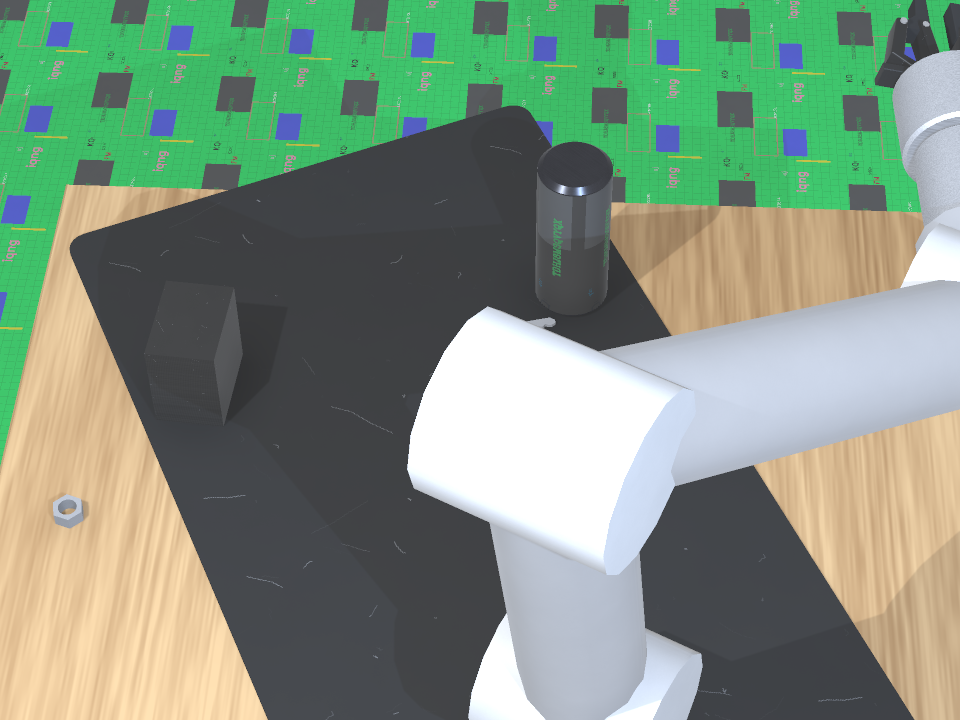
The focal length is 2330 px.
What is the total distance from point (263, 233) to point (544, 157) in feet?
0.838

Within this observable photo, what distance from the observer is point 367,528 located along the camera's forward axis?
1588 mm

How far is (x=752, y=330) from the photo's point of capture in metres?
1.189

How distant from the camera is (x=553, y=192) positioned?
1613mm

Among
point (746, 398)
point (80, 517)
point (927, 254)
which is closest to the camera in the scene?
point (746, 398)

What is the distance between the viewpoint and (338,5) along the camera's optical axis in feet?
10.600

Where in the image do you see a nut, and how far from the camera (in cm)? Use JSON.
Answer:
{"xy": [65, 505], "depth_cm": 160.0}

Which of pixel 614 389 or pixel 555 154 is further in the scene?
pixel 555 154

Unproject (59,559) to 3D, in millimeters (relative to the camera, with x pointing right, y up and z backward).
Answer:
(-284, -135, -1576)

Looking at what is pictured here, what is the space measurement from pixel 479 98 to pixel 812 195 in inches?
18.29

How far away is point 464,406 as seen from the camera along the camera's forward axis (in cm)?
108.5

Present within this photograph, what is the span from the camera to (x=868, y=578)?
156.0 centimetres

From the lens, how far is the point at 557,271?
5.483ft

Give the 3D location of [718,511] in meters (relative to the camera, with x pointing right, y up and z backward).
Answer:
(0.163, -0.104, -1.594)

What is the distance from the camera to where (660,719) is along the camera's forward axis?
4.382ft

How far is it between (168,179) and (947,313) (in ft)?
6.156

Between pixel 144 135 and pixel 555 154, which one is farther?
pixel 144 135

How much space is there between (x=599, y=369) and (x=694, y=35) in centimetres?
215.5
